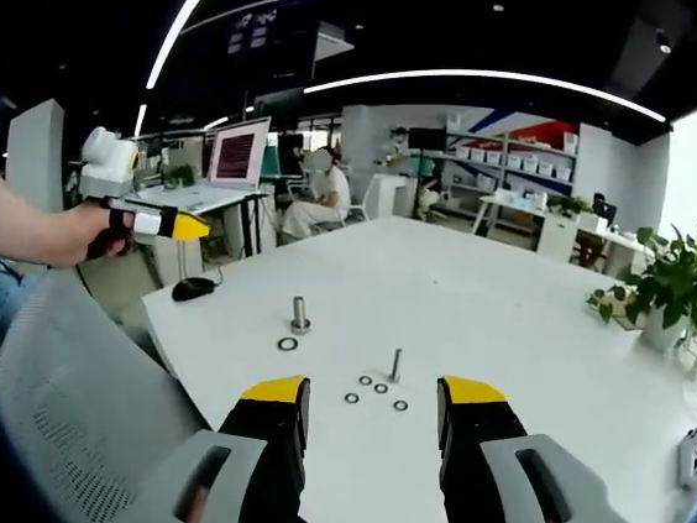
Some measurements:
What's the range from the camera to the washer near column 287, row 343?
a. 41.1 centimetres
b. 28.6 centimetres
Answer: a.
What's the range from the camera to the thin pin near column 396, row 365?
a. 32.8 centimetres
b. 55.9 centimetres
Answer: a.
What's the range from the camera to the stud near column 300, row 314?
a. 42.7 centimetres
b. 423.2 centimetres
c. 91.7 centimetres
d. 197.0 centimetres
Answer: a.
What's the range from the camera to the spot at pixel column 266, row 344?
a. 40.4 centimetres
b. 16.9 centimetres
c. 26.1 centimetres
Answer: a.
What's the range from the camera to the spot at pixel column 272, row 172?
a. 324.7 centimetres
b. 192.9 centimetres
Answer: b.
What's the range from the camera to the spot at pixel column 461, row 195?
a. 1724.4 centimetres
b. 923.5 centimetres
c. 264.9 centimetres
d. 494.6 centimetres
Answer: d.
